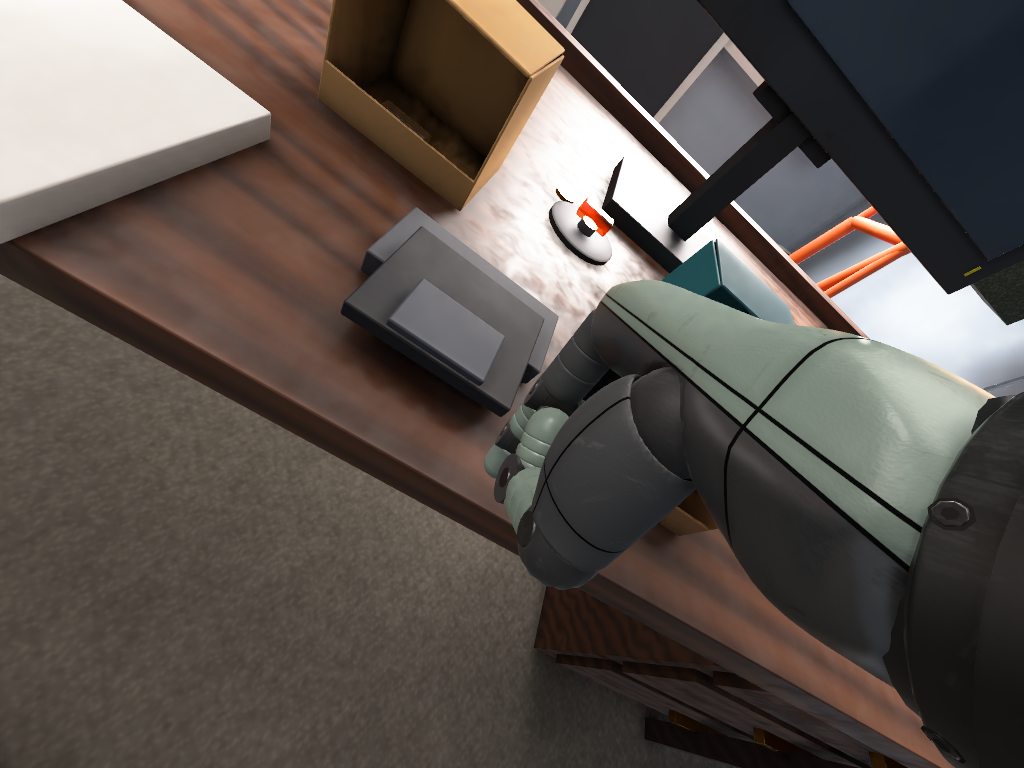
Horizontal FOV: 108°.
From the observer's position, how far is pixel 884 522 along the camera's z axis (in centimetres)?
4.9

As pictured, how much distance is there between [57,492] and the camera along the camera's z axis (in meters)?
0.677

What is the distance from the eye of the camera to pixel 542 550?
0.110 m

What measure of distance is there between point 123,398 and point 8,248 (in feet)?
2.632

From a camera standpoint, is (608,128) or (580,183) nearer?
(580,183)

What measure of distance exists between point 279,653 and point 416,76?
3.349 feet

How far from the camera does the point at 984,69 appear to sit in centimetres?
47.6

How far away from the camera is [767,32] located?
51.2cm

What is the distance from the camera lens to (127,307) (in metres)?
0.217

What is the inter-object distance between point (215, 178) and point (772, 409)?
386 mm

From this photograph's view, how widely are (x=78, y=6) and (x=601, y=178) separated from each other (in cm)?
69.9

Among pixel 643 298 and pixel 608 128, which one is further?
pixel 608 128

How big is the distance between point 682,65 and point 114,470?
3099mm

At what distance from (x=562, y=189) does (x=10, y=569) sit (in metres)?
1.099

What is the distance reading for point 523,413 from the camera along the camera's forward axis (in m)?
0.182

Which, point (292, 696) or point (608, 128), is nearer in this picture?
point (292, 696)

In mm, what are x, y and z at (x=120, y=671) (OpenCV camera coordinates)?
(-657, 482, 624)

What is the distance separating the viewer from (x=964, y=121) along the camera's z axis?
0.512 meters

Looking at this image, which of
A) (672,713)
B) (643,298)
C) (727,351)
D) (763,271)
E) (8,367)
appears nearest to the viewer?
(727,351)

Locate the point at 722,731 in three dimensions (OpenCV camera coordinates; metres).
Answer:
(0.549, 0.907, 0.971)

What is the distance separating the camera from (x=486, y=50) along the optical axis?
1.440ft

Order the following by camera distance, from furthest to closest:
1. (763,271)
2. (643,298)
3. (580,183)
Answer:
(763,271), (580,183), (643,298)

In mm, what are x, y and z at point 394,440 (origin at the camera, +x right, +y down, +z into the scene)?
(-84, 40, 266)
